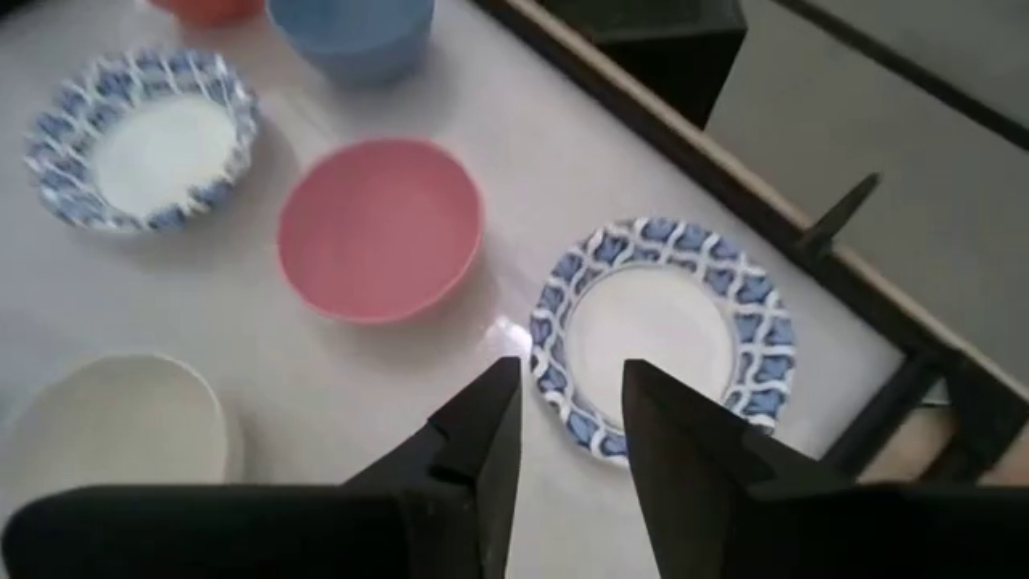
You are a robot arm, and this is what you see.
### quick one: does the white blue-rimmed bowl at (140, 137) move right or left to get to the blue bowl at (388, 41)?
right

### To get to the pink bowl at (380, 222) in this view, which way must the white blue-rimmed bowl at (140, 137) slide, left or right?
right

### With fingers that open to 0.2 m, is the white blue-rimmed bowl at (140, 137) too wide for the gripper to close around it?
nope

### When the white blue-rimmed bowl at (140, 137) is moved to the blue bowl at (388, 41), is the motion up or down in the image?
up

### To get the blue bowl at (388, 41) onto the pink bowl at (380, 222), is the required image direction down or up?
down

